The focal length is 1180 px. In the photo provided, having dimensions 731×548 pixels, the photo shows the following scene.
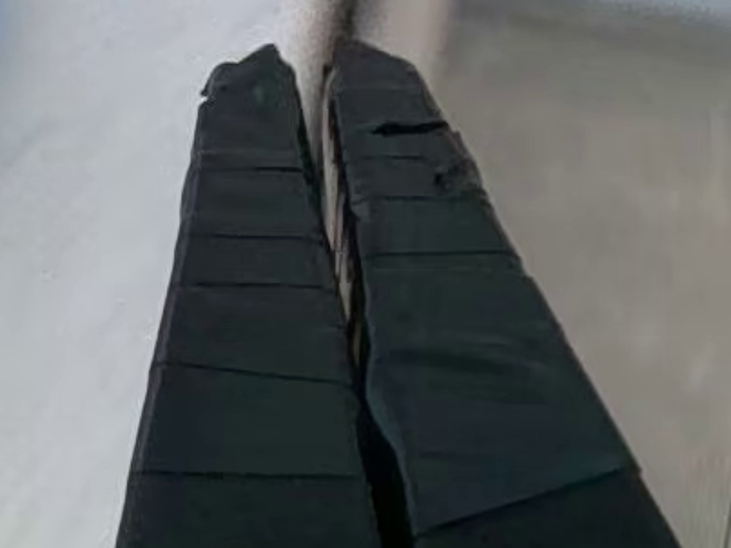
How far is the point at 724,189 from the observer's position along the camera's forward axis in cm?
110.7

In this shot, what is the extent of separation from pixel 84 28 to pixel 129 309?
0.054 metres

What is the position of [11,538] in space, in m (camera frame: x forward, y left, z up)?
(0.220, 0.067, -0.049)

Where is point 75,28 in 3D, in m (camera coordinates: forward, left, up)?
(0.218, 0.056, 0.047)

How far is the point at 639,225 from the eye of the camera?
1106mm

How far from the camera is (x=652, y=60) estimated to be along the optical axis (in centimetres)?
111.0

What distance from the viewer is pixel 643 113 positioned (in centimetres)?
110.8

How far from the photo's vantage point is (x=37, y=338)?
218 mm

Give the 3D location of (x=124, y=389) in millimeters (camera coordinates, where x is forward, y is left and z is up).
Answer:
(219, 46, -21)

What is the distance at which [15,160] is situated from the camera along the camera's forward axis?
21.7 centimetres

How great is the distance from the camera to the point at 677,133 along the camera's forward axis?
1108mm

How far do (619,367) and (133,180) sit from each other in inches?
36.68

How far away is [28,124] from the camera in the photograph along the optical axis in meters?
0.217

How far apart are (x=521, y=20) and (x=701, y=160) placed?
8.06 inches

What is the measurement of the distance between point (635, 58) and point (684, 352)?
0.880 feet

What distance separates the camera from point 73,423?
0.718 feet
